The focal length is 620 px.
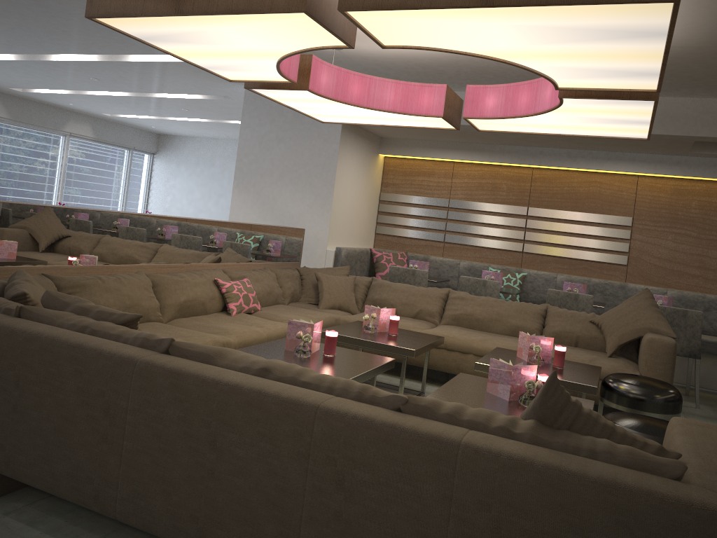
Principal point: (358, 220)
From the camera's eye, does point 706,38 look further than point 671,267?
No

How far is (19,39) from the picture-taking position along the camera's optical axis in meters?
6.05

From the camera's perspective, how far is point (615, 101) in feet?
10.5

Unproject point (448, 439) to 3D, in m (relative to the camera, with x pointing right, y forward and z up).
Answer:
(0.22, 1.50, -0.53)

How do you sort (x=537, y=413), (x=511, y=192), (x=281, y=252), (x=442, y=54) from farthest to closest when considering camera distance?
(x=511, y=192) → (x=281, y=252) → (x=442, y=54) → (x=537, y=413)

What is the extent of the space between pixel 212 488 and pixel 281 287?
132 inches

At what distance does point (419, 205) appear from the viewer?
24.3 feet

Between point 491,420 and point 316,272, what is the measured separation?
3.61m

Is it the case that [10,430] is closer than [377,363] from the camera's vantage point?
Yes

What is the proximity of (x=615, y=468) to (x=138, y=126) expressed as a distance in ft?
39.6

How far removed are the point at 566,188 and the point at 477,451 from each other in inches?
225

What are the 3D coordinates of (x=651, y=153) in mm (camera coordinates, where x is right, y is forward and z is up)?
(2934, 6199, 673)

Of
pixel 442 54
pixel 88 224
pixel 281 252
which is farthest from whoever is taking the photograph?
pixel 281 252

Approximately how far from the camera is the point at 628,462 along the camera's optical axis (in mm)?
1445

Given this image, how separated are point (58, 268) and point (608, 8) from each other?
2.97m

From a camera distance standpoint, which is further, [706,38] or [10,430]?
[706,38]

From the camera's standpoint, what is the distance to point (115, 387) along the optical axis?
1.89m

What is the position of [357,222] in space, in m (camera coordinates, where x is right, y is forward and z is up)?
(-0.01, 7.07, -0.02)

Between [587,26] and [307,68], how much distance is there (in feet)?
6.57

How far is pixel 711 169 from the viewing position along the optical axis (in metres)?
6.04

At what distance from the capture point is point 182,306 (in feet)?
12.5

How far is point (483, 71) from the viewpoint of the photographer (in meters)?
5.16

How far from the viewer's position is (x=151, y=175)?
519 inches
